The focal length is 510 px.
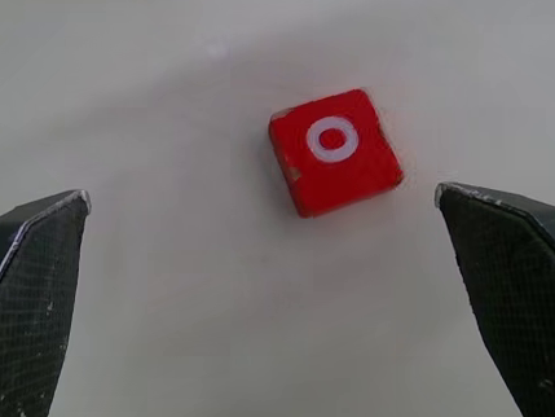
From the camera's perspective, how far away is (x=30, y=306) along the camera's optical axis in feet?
0.230

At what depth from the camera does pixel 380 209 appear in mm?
144

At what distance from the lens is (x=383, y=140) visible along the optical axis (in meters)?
0.141

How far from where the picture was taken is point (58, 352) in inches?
3.15

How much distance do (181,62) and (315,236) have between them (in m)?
0.067

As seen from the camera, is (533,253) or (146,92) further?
(146,92)

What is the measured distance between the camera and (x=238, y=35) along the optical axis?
15.8 cm

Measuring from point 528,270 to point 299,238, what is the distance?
0.228ft

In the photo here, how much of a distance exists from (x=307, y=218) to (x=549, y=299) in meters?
0.075

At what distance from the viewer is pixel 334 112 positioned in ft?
0.469

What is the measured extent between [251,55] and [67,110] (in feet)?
0.194

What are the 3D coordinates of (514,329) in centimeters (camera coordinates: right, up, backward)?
(3.6, -1.8, -8.3)

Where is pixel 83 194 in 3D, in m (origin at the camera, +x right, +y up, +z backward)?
(-0.039, 0.003, -0.100)

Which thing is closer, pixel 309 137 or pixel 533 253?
pixel 533 253

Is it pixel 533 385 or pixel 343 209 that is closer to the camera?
pixel 533 385

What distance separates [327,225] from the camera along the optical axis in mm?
142

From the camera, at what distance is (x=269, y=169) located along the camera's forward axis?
5.77 inches

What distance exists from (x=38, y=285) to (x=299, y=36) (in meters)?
0.116

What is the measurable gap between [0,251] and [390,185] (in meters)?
0.098

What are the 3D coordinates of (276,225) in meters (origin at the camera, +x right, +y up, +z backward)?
(-0.001, -0.005, -0.142)

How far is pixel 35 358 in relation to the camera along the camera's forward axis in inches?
2.80
